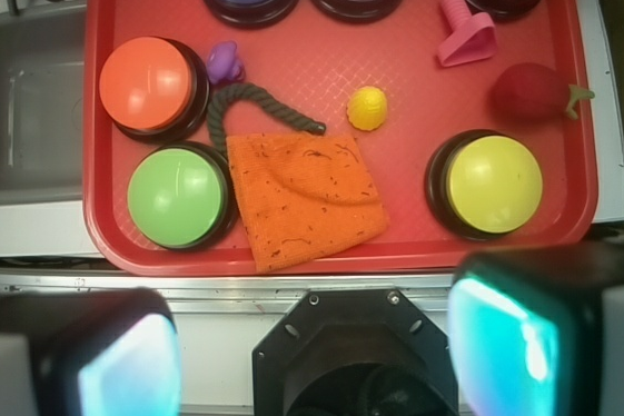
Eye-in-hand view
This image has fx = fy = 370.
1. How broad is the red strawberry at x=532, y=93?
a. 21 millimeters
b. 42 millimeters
b.
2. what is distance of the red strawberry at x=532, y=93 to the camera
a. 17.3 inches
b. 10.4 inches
b.
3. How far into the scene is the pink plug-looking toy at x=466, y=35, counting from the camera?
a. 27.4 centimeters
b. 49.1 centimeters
a.
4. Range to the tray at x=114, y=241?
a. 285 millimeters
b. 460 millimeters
a.
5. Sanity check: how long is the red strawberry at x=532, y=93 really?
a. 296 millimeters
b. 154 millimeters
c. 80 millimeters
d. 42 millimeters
c.
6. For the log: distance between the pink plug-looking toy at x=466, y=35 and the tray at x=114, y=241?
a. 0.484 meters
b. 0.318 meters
b.
